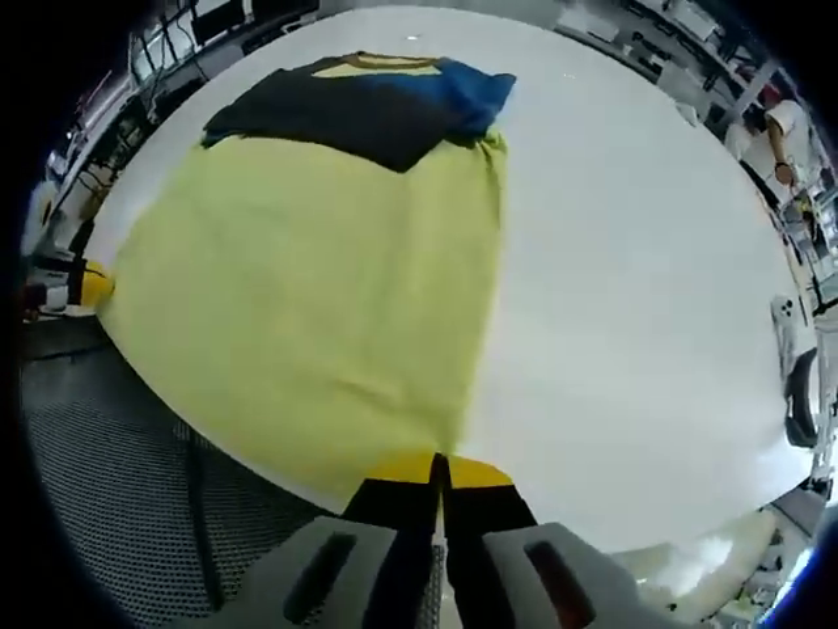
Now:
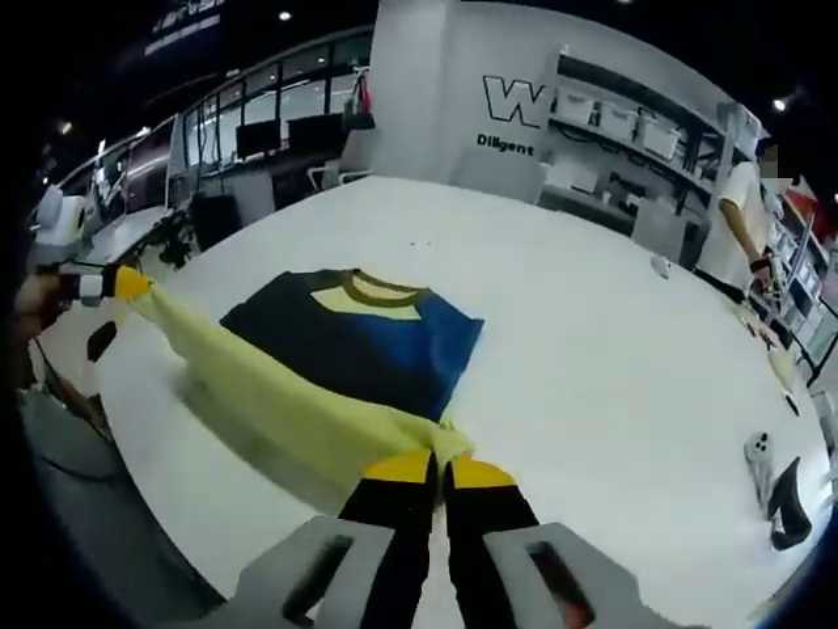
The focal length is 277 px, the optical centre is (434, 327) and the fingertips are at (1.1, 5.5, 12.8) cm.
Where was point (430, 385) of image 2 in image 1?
[466, 113]
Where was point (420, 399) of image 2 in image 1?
[456, 122]
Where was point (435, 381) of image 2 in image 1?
[471, 111]
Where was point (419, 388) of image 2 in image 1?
[454, 116]
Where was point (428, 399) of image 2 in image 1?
[465, 122]
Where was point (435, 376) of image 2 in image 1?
[470, 107]
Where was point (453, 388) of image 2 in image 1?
[492, 121]
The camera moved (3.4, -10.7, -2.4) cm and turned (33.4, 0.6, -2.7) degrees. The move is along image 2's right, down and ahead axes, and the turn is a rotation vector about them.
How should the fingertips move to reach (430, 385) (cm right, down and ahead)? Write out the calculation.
Match in image 1: (466, 113)
Lens distortion: too large to triangulate
Estimated depth ≈ 26.8 cm
Right of the camera ≈ -0.4 cm
Down from the camera ≈ 5.8 cm
Offset = (right, down, depth) − fingertips = (-0.4, 5.8, 26.8) − (1.1, 5.5, 12.8) = (-1.5, 0.3, 14.0) cm
If I closed now, would that point be between the fingertips? no
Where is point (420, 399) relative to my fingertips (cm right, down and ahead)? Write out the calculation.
Match in image 1: (456, 122)
Lens distortion: too large to triangulate
Estimated depth ≈ 25.6 cm
Right of the camera = (x − centre x) × depth ÷ focal length = (420 − 434) × 25.6 ÷ 277 = -1.3 cm
Down from the camera = (y − centre y) × depth ÷ focal length = (399 − 327) × 25.6 ÷ 277 = 6.7 cm
Offset = (right, down, depth) − fingertips = (-1.3, 6.7, 25.6) − (1.1, 5.5, 12.8) = (-2.4, 1.2, 12.8) cm
If I closed now, would that point be between the fingertips? no
